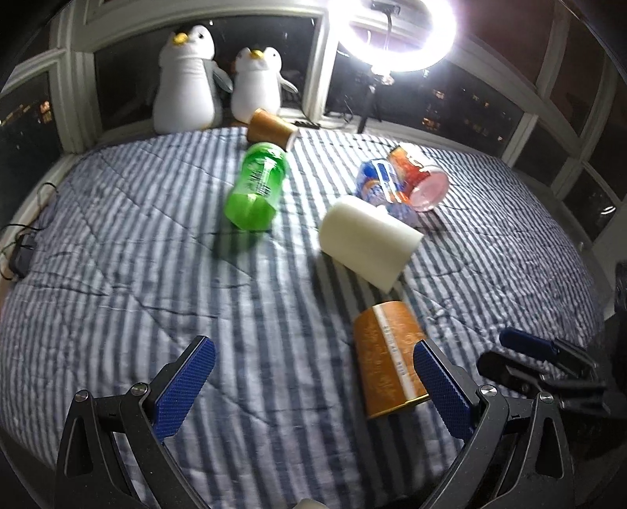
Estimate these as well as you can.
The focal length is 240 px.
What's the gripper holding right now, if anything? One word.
Nothing
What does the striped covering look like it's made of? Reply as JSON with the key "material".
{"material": "fabric"}
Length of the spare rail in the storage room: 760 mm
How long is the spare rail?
The spare rail is 760 mm long.
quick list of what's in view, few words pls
Penguin plushies, ring light, bottle, cylinders, striped cover, gripper arms
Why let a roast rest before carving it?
Resting lets the juices settle back into the meat so fewer run out when it's cut.
Report the depth value at the green bottle at (257, 186).
24.9 cm.
